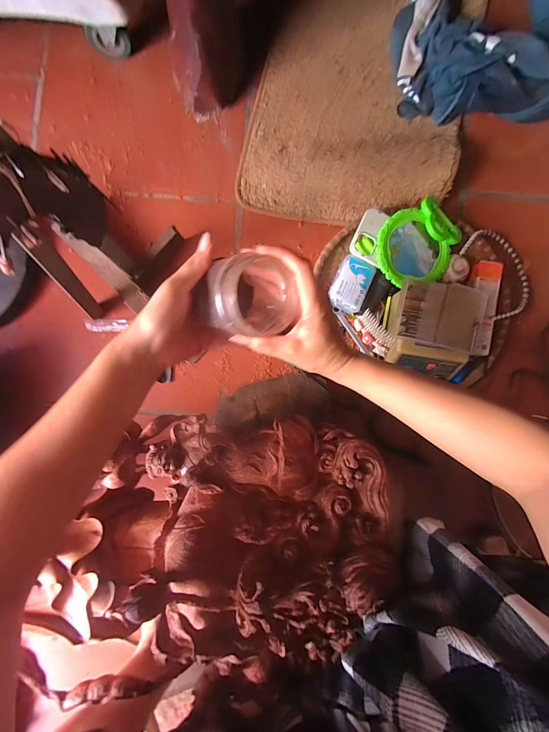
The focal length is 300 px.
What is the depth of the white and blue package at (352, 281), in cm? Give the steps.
Endpoints: (362, 259), (340, 311)
Physical span ≈ 9.8 cm
Span in pixels = √((362 − 340)² + (311 − 259)²) = 56 px
Depth = focal length × physical span / span in pixels = 300 × 9.8 / 56 = 52.5 cm
